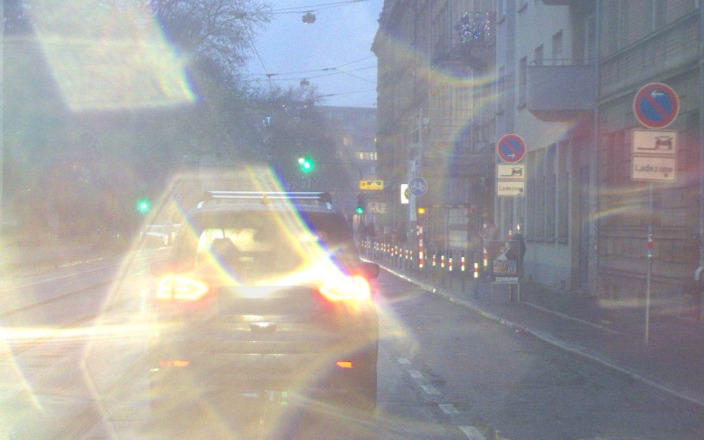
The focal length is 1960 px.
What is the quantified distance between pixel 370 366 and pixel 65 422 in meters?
2.32

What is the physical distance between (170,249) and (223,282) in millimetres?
472

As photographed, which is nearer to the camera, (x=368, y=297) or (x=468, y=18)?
(x=368, y=297)

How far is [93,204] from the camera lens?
14.8 metres

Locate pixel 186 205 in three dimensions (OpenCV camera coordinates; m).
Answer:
(-1.25, -0.11, 14.72)

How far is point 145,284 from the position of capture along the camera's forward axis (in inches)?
580

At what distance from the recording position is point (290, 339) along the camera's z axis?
14739 millimetres

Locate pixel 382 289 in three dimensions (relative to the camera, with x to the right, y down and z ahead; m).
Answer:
(0.23, 0.52, 14.83)

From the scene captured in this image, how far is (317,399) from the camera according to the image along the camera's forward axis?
48.3 ft

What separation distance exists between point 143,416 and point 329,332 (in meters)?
1.53

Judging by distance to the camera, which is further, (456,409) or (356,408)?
(456,409)

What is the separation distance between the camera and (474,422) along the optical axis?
49.0 feet

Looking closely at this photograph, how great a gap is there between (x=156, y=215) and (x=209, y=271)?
1.91 feet

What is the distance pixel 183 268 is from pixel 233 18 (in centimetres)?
407

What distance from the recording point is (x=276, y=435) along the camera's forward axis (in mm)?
14706

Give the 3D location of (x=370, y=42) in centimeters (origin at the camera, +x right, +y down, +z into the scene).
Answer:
(17, -163, 1824)

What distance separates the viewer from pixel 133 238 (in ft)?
48.3

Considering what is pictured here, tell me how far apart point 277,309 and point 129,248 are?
1.19 m

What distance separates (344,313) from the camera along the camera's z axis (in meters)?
14.7

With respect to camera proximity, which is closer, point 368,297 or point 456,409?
point 368,297

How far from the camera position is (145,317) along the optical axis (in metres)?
14.7
